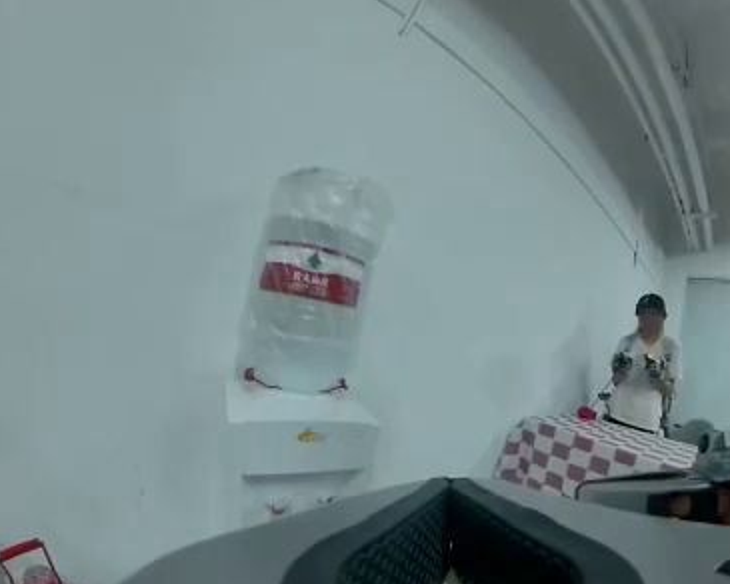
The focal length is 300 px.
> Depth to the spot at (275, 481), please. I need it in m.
Close to 0.504 meters.
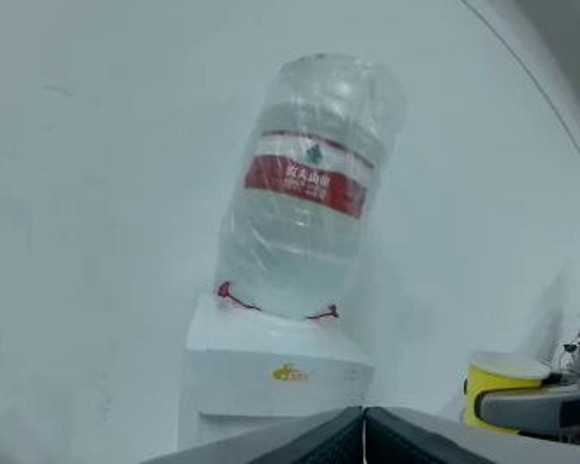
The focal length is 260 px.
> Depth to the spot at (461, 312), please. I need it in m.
Close to 0.731 meters.
